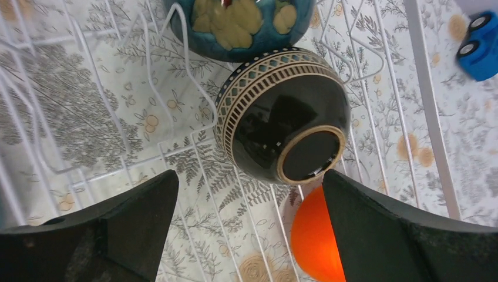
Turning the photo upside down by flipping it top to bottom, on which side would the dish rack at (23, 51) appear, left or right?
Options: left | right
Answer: left
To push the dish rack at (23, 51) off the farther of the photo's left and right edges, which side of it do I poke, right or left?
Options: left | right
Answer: left
